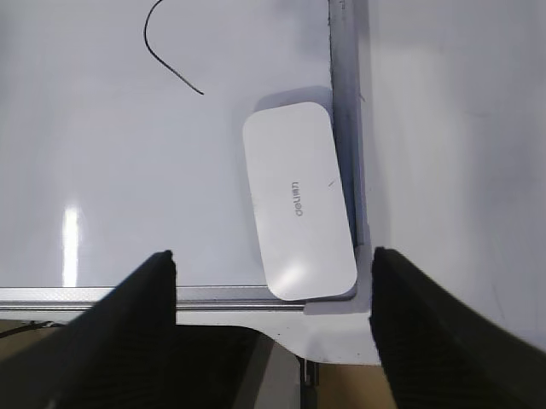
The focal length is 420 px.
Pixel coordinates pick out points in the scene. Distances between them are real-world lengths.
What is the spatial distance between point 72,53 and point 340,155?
0.231 m

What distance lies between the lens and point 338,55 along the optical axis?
315mm

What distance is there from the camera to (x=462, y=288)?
1.020ft

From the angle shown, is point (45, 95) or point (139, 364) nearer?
point (139, 364)

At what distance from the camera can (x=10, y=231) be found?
1.131 ft

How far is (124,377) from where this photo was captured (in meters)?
0.083

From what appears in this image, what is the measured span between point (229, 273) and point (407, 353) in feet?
0.781

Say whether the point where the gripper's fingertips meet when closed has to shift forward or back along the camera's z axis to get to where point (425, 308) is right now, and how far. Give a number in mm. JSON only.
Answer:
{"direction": "back", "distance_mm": 34}

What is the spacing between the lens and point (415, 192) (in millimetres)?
316

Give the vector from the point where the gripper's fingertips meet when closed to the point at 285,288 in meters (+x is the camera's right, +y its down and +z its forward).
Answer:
(0.008, 0.043, 0.166)

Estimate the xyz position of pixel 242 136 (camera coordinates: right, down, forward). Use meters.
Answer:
(-0.025, -0.041, 0.324)

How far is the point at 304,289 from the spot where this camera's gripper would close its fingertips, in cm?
17.1

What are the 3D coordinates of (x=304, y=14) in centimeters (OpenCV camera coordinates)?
(2.2, -13.3, 31.9)

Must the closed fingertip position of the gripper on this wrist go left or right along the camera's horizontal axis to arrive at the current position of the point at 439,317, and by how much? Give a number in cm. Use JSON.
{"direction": "right", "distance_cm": 3.4}

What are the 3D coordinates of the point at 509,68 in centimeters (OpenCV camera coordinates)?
(17.2, -8.8, 31.0)

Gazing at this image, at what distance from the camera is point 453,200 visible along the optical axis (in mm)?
313

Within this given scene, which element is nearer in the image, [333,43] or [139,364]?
[139,364]

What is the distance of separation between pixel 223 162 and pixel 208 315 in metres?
0.119

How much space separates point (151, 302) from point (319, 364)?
0.297 m

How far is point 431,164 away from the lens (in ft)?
1.032

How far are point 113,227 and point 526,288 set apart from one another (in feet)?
1.032

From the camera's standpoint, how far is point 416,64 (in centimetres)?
31.7

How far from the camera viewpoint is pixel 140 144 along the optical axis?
0.334 m

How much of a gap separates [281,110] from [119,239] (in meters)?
0.164

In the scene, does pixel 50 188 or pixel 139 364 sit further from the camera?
pixel 50 188
